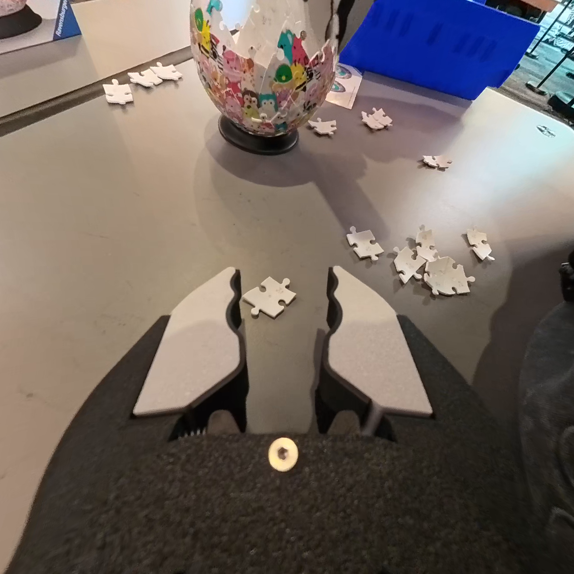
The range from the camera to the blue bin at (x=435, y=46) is 37.3 cm.
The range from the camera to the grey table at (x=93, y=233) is 17.9 cm.
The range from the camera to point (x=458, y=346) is 19.4 cm.
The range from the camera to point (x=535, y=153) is 38.6 cm.
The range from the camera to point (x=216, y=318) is 8.9 cm.
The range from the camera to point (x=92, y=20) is 31.5 cm.
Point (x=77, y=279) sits 16.2 cm from the camera.
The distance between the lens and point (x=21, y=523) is 10.8 cm.
